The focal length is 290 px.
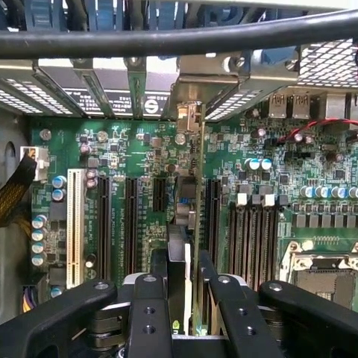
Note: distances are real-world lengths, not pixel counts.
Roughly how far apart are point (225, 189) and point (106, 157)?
94 mm

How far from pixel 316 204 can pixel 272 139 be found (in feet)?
0.217

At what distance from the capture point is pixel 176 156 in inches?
8.83

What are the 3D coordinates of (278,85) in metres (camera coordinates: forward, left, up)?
(0.125, -0.041, 0.039)

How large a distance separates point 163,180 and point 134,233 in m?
0.045

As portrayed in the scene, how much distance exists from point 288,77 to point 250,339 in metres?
0.095

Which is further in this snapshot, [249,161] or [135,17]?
[249,161]

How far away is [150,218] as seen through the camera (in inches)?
8.77

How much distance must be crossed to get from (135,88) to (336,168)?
183 mm

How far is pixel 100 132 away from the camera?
0.216 meters

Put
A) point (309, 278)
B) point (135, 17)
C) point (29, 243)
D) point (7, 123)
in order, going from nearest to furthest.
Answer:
point (135, 17)
point (7, 123)
point (29, 243)
point (309, 278)

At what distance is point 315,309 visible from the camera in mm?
92

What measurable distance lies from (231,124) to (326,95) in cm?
6.6

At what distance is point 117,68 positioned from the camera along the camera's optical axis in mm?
111

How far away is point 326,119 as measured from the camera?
190mm

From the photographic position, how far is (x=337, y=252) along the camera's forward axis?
244 millimetres

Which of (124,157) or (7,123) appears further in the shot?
(124,157)

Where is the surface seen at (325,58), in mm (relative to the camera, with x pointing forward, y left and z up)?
(144, -69, 57)

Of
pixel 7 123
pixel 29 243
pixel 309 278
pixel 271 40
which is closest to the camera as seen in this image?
pixel 271 40

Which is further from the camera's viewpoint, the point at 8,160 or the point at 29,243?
the point at 29,243

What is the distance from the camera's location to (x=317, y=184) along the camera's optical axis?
24.0cm

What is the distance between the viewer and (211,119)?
0.686 ft

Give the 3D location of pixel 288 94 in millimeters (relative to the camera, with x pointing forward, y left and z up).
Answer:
(215, -78, 60)
